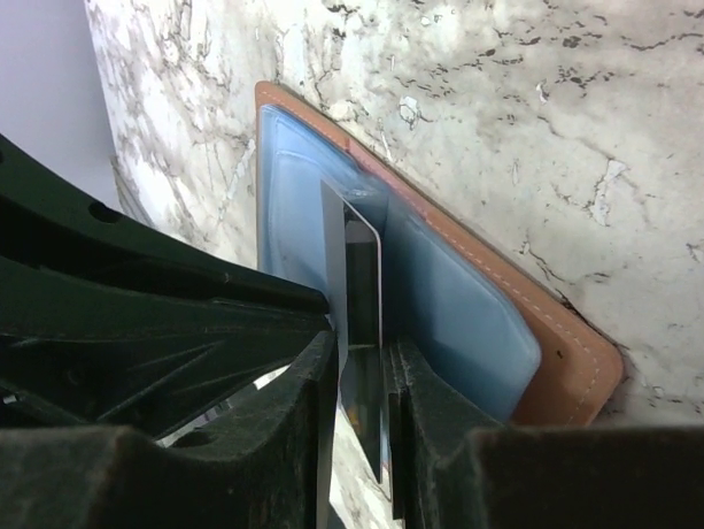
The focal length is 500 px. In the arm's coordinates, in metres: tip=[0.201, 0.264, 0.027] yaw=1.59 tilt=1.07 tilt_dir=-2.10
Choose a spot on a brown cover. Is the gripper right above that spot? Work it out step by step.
Brown cover: pixel (579, 373)
Spot straight below the gripper: (369, 338)
Error right in the image ≈ 0.062 m
Error up in the image ≈ 0.018 m, ignoring height (the point only appears below the landing spot because of the viewpoint)
Image right, in the arm's axes = (cos(yaw), sin(yaw)) = (cos(1.59), sin(1.59)) = (-0.019, 1.000)
Image up, in the arm's axes = (-sin(yaw), cos(yaw)) = (-1.000, -0.019)
Move = error right × image right + error up × image up = 0.062 × (-0.019, 1.000) + 0.018 × (-1.000, -0.019) = (-0.019, 0.062) m
New position = tip + move = (0.201, 0.264) + (-0.019, 0.062) = (0.182, 0.326) m
Length of the move = √((-0.019)² + 0.062²) = 0.065 m
Lined up (within 0.02 m)? 0.065 ≥ 0.02, so no
